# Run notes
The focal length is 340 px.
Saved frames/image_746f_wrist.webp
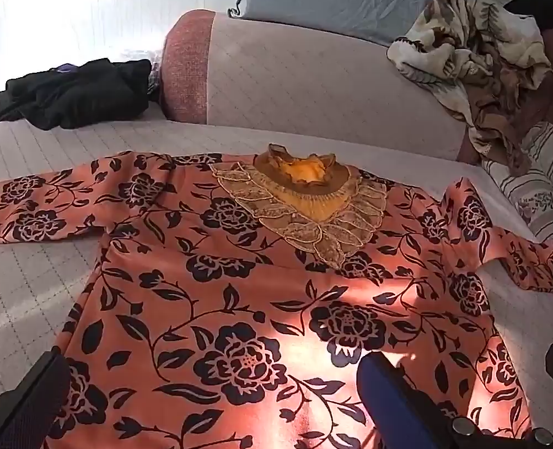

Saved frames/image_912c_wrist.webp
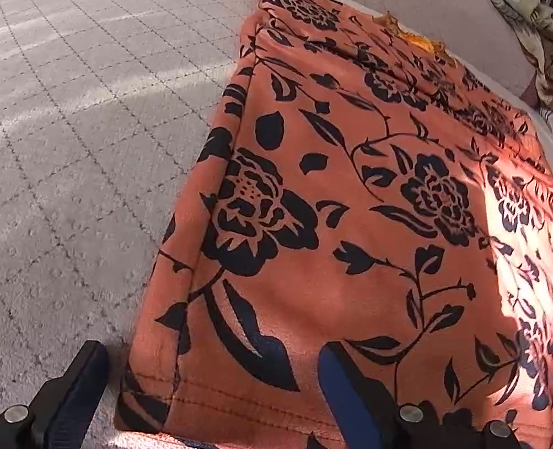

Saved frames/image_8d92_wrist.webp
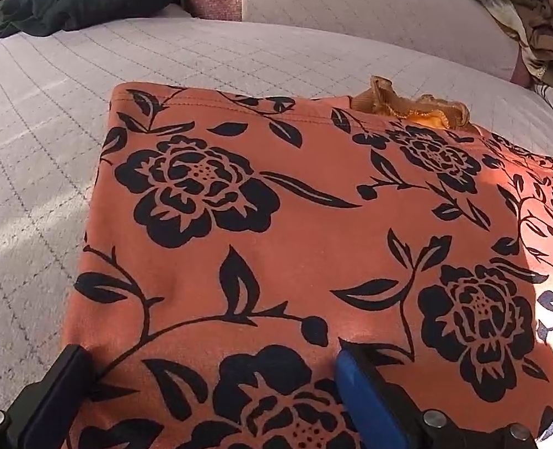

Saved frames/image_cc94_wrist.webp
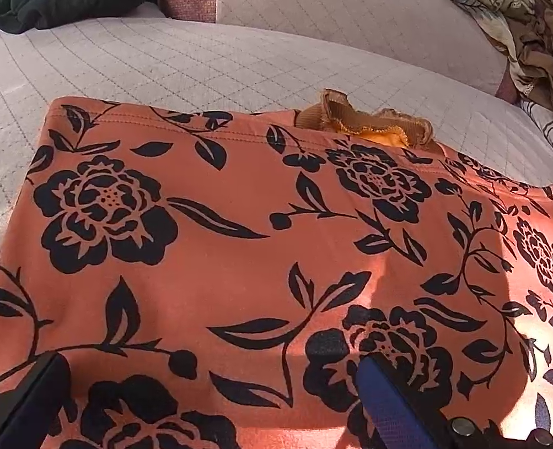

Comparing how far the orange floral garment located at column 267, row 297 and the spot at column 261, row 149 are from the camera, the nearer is the orange floral garment located at column 267, row 297.
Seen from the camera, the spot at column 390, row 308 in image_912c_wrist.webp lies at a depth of 0.158 metres.
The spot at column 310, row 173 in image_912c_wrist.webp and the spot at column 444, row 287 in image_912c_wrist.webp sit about 0.102 metres from each other.
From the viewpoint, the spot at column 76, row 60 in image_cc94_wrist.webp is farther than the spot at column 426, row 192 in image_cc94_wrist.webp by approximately 0.082 metres.
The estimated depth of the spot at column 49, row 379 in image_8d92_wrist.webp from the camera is 0.071 metres.
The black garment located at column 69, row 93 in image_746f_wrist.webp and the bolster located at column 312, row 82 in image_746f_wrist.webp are 0.483 metres apart.
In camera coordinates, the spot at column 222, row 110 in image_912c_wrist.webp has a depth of 0.185 metres.
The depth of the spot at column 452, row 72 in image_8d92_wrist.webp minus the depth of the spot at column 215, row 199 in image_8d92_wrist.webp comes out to 0.318 metres.
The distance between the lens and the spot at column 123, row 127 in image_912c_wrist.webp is 0.161 metres.
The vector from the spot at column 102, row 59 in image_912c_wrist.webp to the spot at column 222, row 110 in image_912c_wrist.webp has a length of 0.100 metres.
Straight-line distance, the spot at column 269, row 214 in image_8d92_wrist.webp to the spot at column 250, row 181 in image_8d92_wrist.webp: 0.022 metres.
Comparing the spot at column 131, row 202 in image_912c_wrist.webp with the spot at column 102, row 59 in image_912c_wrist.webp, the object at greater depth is the spot at column 102, row 59 in image_912c_wrist.webp.
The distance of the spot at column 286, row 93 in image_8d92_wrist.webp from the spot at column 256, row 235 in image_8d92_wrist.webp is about 0.200 metres.
